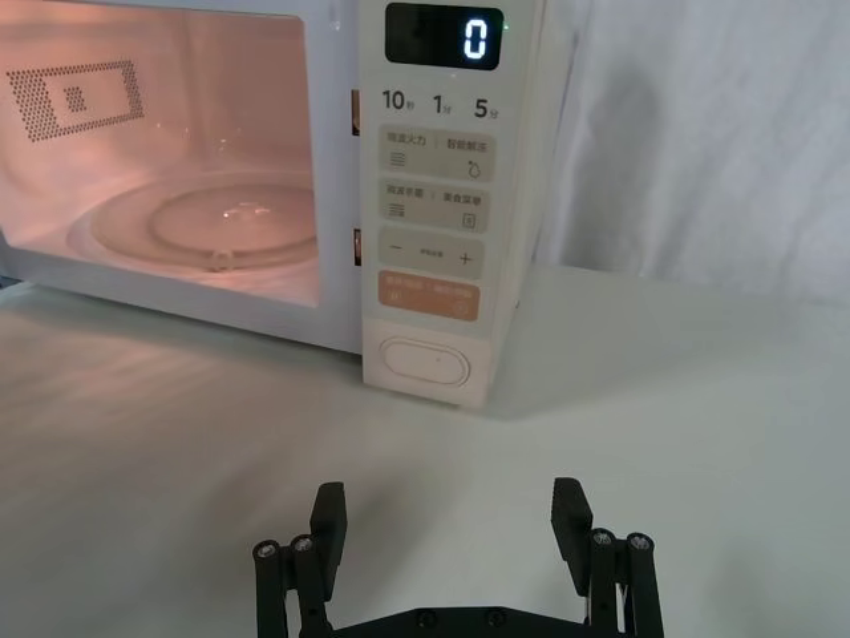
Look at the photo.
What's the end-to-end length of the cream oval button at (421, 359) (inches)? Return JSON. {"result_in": 2.2}
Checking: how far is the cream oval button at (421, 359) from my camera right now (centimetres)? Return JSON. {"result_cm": 32.0}
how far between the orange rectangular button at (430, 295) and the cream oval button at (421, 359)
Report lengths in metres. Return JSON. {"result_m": 0.046}
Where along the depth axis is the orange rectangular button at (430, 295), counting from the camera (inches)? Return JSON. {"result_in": 11.6}
